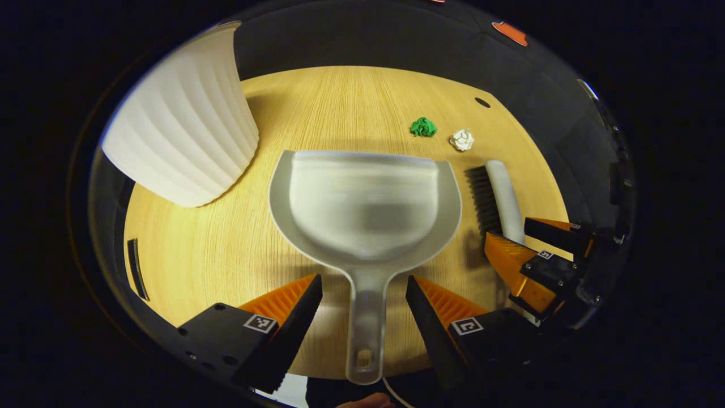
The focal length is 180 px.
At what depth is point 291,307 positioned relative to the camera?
0.089 m

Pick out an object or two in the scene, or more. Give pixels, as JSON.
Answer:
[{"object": "small broom", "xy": [501, 198]}, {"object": "white ribbed garbage bin", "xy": [187, 124]}, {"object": "grey translucent dustpan", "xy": [365, 204]}]

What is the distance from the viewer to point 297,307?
0.091 metres
